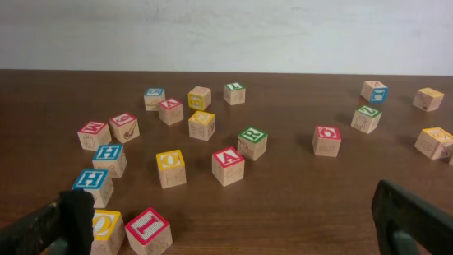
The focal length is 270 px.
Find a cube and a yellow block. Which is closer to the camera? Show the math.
Cube: at (94, 134), depth ≈ 36.0 cm
Yellow block: at (170, 160), depth ≈ 31.7 cm
Compare the depths: 31.7 < 36.0
Answer: yellow block
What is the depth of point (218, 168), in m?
0.320
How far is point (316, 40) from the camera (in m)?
0.586
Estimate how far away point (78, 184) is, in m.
0.282
